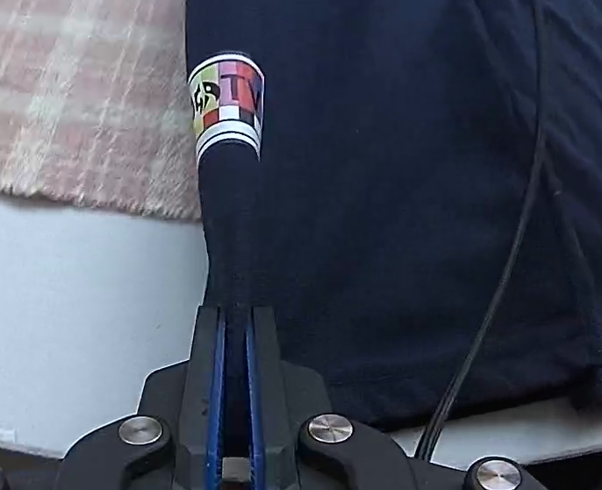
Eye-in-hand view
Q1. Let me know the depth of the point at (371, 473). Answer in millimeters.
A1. Roughly 68 millimeters.

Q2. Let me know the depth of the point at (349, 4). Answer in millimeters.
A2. Roughly 196 millimeters.

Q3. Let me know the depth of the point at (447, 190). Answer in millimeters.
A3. Roughly 171 millimeters.

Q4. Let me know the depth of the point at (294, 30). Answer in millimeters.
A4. Roughly 182 millimeters.

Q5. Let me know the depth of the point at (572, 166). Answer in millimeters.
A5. Roughly 191 millimeters.

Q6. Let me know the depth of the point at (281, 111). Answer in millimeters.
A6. Roughly 166 millimeters.

